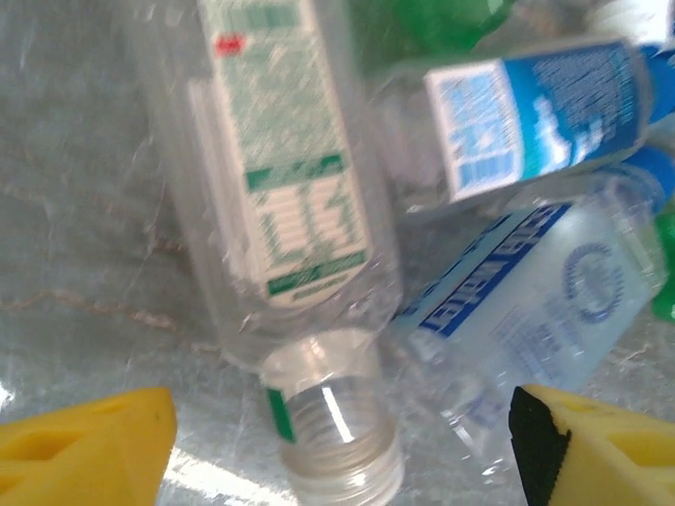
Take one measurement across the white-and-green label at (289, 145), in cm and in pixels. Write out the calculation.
Physical span ≈ 2.8 cm
Edges: (237, 156), (344, 134)
Span in the image = √((344 − 237)² + (156 − 134)²) = 109 px
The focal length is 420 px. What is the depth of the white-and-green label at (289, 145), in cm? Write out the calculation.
Depth = focal length × physical span ÷ span in the image = 420 × 2.8 ÷ 109 = 10.8 cm
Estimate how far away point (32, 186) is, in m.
0.13
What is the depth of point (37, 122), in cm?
13.2
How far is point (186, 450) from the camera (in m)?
0.15
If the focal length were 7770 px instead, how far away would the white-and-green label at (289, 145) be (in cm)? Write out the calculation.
Depth = focal length × physical span ÷ span in the image = 7770 × 2.8 ÷ 109 = 199.6 cm
